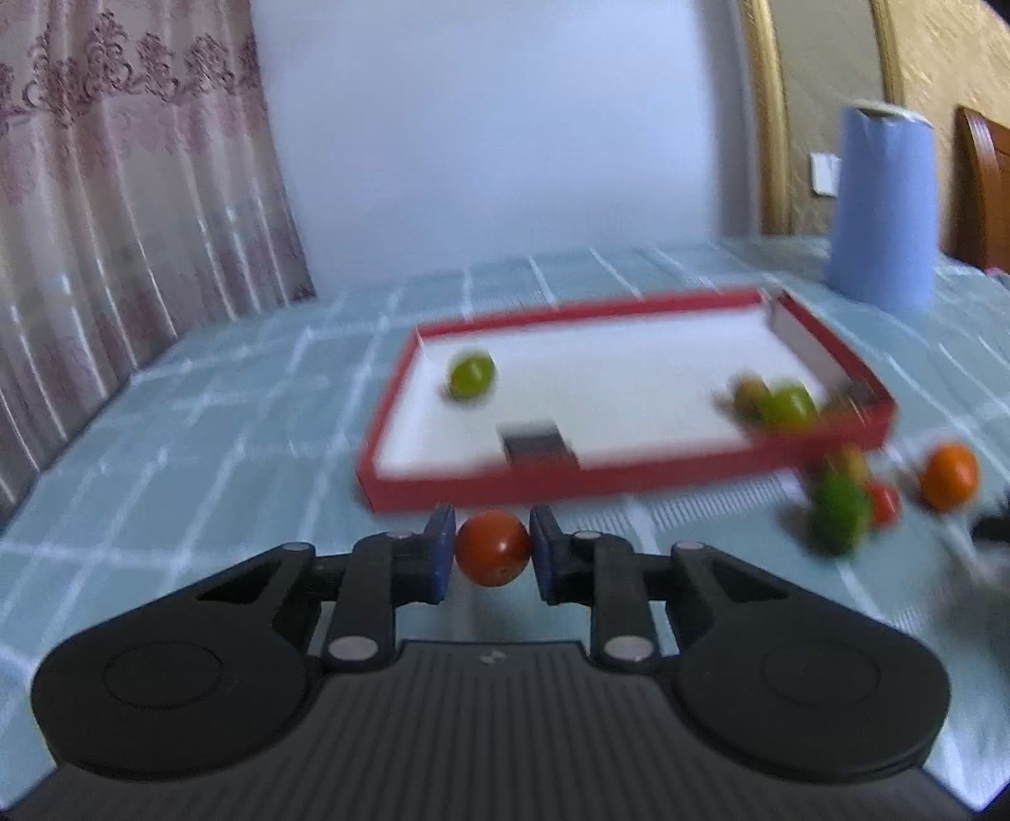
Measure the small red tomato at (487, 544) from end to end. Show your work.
Actual span ≈ 2.2 cm
Edge pixels: (461, 527), (523, 569)
Span in pixels = √((523 - 461)² + (569 - 527)²) = 75 px
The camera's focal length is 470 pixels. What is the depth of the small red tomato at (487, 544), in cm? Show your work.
Depth = focal length · actual span / span in pixels = 470 · 2.2 / 75 = 13.8 cm
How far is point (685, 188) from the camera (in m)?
0.938
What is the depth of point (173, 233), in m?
0.817
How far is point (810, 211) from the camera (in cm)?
78.9
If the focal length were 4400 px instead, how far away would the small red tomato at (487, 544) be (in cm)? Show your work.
Depth = focal length · actual span / span in pixels = 4400 · 2.2 / 75 = 129.1 cm
